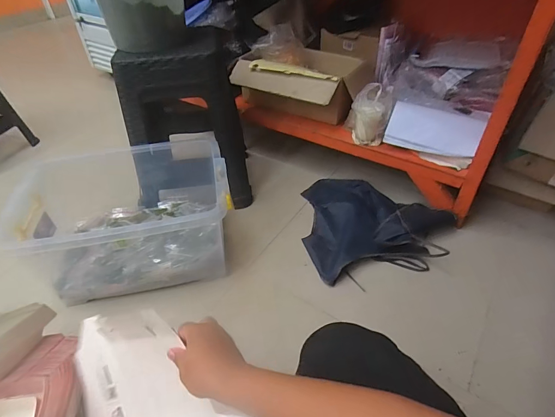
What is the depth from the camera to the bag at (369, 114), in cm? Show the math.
Edges: (379, 83), (359, 145)
Actual size across the line of sight ≈ 20.7 cm
Size in pixels = sqrt((379 - 359)^2 + (145 - 83)^2) = 65 px
Focal length ≈ 340 px
Distance = focal length * actual size / size in pixels = 340 * 20.7 / 65 = 108.3 cm
